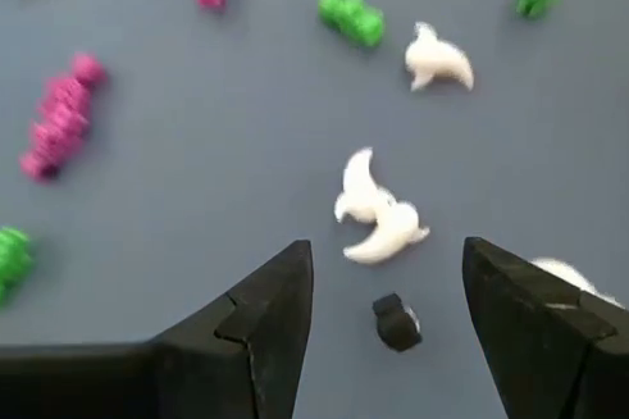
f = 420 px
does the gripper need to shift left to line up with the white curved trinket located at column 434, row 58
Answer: no
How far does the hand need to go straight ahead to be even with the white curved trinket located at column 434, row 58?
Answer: 91 mm
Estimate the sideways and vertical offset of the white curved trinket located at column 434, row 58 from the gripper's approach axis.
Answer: 27 mm to the right, 48 mm up
